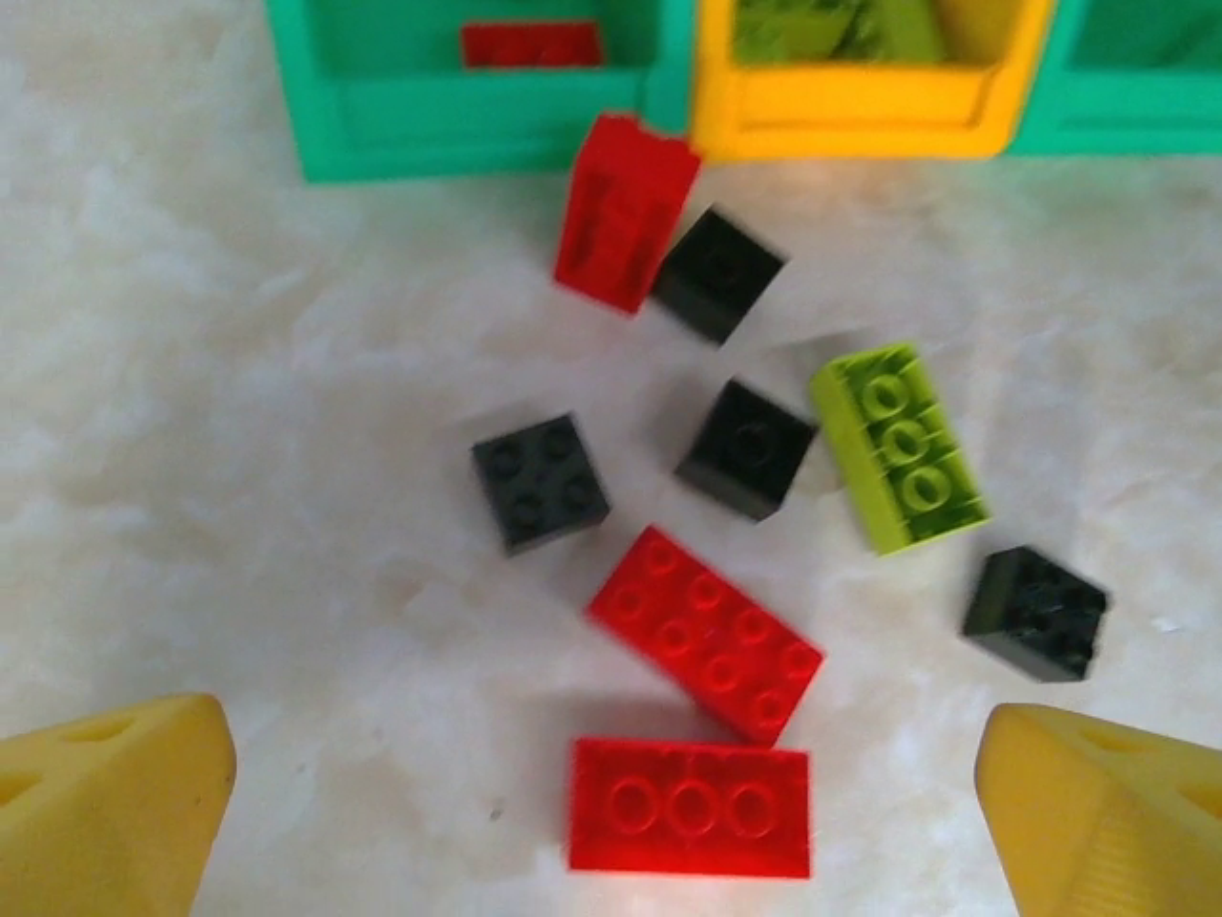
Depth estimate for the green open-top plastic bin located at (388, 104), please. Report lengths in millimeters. About 220 mm
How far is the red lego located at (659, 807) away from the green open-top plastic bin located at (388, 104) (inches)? About 8.3 in
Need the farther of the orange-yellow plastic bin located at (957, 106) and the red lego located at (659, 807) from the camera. The orange-yellow plastic bin
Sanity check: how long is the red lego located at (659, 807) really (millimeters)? About 64 mm
